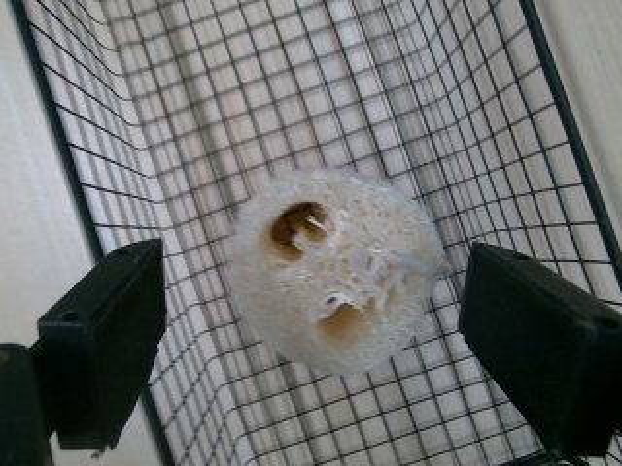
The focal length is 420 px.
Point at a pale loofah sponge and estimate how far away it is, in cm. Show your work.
Location: (339, 265)
Opposite edges: (239, 222), (422, 313)
Size in pixels = sqrt((422 - 239)**2 + (313 - 222)**2) = 204 px
Physical size ~ 5.8 cm
Distance = focal length * physical size / size in pixels = 420 * 5.8 / 204 = 11.9 cm
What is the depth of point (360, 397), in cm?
20.1
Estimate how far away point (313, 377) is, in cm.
20.2
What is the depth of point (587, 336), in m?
0.063
